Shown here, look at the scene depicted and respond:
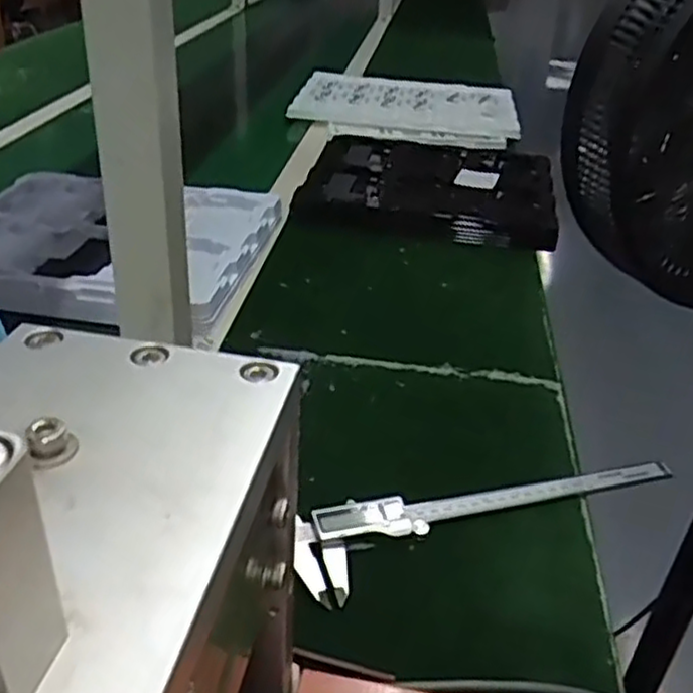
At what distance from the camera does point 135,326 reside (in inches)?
20.98

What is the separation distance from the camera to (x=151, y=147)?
1.489 feet

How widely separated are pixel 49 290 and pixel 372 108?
756 mm

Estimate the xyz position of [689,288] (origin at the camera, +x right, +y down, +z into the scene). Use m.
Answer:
(0.286, -0.048, 0.619)

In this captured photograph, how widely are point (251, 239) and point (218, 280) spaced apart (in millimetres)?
92

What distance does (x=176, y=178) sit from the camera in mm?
482

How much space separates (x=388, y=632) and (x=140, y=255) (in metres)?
0.29

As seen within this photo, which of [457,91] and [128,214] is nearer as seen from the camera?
[128,214]

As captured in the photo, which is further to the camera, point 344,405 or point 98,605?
point 344,405

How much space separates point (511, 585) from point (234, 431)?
0.33 m

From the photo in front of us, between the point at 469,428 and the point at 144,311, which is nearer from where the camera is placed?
the point at 144,311

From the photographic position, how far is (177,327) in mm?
528

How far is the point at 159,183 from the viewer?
0.47m

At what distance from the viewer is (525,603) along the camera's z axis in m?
0.44

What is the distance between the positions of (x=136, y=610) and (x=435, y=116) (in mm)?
1218

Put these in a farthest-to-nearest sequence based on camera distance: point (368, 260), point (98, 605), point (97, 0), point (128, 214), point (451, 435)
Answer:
point (368, 260) → point (451, 435) → point (128, 214) → point (97, 0) → point (98, 605)

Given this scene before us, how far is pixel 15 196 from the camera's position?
2.771ft

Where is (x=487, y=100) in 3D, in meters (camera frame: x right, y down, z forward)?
(0.252, -0.443, 1.334)

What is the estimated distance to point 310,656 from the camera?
1.288ft

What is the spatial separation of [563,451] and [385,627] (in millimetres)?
227

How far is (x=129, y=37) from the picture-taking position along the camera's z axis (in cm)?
41.8

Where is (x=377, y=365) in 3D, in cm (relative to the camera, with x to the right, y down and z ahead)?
(2.6, 1.6, 63.4)

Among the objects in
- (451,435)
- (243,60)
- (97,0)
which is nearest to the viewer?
(97,0)
